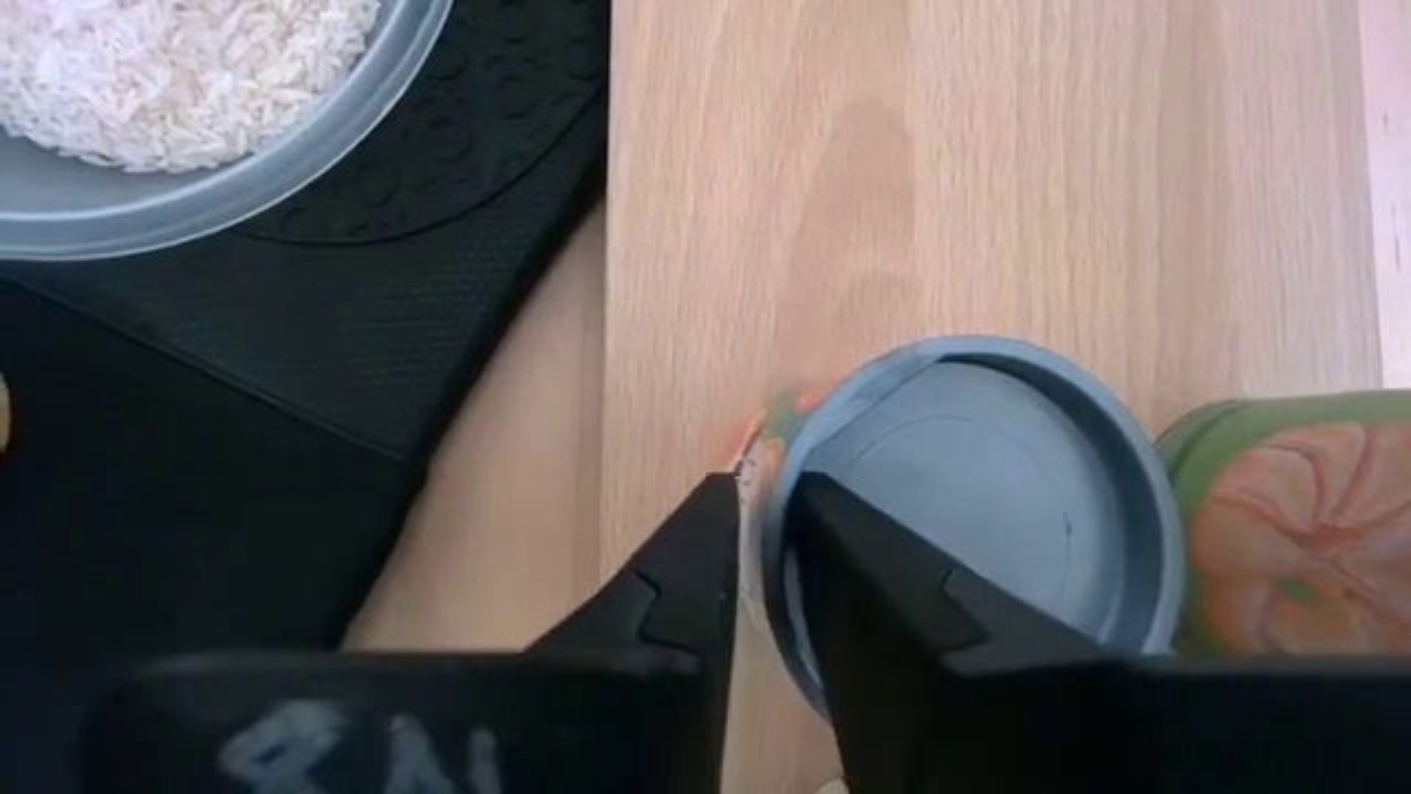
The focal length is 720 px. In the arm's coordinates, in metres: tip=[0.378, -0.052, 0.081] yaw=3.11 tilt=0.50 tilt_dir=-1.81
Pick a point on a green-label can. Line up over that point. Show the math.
Green-label can: pixel (1304, 519)
Spot straight below the gripper: (771, 517)
Gap right in the picture ~ 0.101 m
Gap up in the picture ~ -0.001 m
Picture right, in the arm's axes = (cos(yaw), sin(yaw)) = (cos(3.11), sin(3.11)) = (-1.000, 0.032)
Picture up, in the arm's axes = (-sin(yaw), cos(yaw)) = (-0.032, -1.000)
Move = gap right * picture right + gap up * picture up = 0.101 * (-1.000, 0.032) + (-0.001) * (-0.032, -1.000) = (-0.101, 0.004) m
New position = tip + move = (0.378, -0.052) + (-0.101, 0.004) = (0.277, -0.048) m
Length of the move = sqrt((-0.101)**2 + 0.004**2) = 0.101 m
Lined up to begin with (within 0.02 m)? 0.101 >= 0.02, so no
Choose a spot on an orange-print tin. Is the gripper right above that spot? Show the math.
Orange-print tin: pixel (968, 519)
Spot straight below the gripper: (771, 517)
Gap right in the picture ~ 0.030 m
Gap up in the picture ~ 0.000 m
Picture right, in the arm's axes = (cos(yaw), sin(yaw)) = (cos(3.11), sin(3.11)) = (-1.000, 0.032)
Picture up, in the arm's axes = (-sin(yaw), cos(yaw)) = (-0.032, -1.000)
Move = gap right * picture right + gap up * picture up = 0.030 * (-1.000, 0.032) + 0.000 * (-0.032, -1.000) = (-0.030, 0.001) m
New position = tip + move = (0.378, -0.052) + (-0.030, 0.001) = (0.348, -0.051) m
Length of the move = sqrt((-0.030)**2 + 0.001**2) = 0.030 m
Lined up (within 0.02 m)? 0.030 >= 0.02, so no
